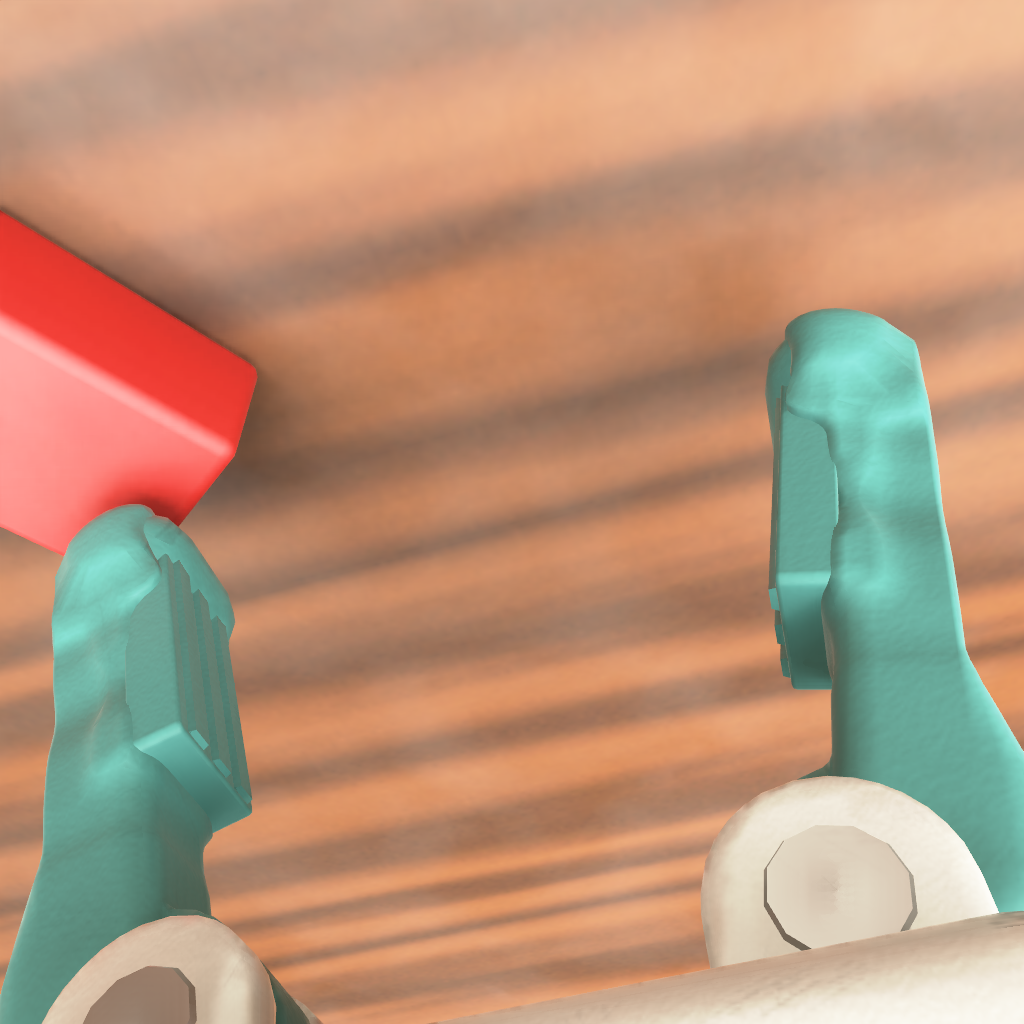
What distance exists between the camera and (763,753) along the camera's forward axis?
201 mm

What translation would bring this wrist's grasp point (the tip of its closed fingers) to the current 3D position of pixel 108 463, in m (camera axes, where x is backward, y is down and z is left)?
(0.003, -0.002, 0.046)

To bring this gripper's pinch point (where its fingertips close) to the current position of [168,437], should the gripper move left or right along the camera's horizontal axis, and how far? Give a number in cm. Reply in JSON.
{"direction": "left", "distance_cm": 3.8}

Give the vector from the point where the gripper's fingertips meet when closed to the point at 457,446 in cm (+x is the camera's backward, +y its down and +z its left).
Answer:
(-2.5, -0.6, 0.4)

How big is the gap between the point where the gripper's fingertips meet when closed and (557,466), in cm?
3.1

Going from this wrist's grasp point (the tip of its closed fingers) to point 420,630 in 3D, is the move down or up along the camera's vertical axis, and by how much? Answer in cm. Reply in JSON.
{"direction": "down", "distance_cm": 2.6}

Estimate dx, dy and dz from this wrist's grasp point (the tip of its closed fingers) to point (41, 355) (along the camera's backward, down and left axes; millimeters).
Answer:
(12, -14, 50)

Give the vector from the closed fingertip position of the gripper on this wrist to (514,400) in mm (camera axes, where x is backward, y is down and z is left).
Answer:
(-21, -12, -5)

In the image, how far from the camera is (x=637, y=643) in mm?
178

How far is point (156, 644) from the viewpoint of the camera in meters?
0.103

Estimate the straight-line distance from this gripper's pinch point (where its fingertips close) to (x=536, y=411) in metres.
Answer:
0.026

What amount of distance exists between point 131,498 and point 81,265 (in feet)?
0.101

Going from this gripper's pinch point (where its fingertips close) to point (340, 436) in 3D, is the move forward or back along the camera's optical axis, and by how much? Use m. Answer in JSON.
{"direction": "forward", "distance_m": 0.023}

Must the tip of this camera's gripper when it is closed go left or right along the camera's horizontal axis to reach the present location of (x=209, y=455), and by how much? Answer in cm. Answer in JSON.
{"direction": "left", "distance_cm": 3.4}

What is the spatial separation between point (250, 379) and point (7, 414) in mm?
31

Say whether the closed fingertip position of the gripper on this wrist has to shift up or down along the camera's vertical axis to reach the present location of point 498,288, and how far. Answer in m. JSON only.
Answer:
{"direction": "up", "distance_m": 0.026}

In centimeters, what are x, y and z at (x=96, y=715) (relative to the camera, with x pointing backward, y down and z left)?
(-9.9, 2.1, 4.3)

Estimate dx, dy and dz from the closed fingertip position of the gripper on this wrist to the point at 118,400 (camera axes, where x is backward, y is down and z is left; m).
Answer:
(0.008, -0.009, 0.043)

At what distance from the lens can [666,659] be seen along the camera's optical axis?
0.181 m

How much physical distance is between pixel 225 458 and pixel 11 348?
0.027 m
